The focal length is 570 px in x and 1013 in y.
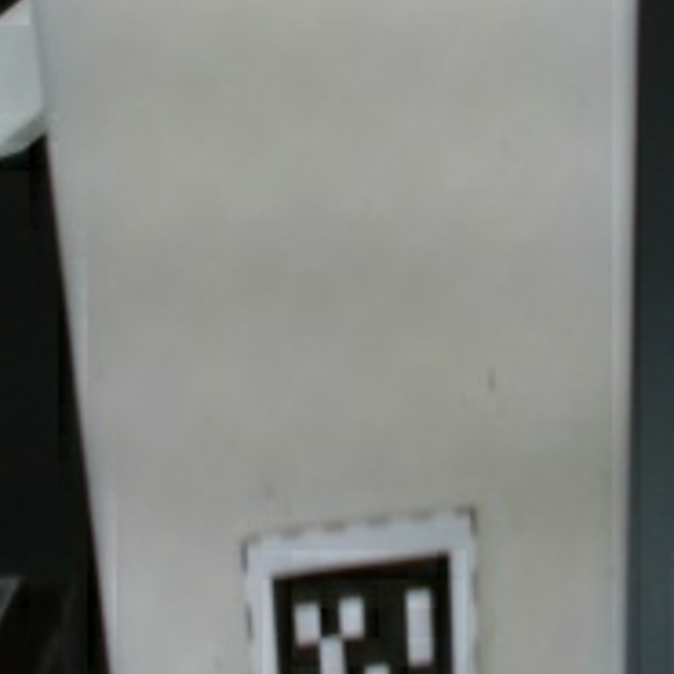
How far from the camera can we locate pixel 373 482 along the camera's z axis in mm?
61

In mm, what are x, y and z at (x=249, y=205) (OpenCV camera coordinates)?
(-9, -7, 57)

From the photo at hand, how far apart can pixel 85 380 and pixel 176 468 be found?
0.010 m

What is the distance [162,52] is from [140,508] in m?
0.027

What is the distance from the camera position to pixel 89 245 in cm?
5.8

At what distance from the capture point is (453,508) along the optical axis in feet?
0.199

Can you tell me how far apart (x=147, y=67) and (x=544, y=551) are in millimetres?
49

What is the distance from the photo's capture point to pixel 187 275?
5.8 centimetres

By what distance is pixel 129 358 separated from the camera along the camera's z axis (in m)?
0.060

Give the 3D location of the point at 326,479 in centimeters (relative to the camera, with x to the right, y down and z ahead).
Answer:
(-0.1, 0.8, 6.1)

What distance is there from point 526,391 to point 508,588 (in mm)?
13

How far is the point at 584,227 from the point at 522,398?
0.011 m

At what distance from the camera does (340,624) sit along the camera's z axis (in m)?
0.061

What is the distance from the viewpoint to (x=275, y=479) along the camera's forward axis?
61 millimetres

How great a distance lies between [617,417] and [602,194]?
13 mm

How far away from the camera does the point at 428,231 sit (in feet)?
0.185

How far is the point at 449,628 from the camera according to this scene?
0.063 meters

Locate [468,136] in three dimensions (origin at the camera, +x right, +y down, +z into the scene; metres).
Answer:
(0.013, -0.011, 0.055)
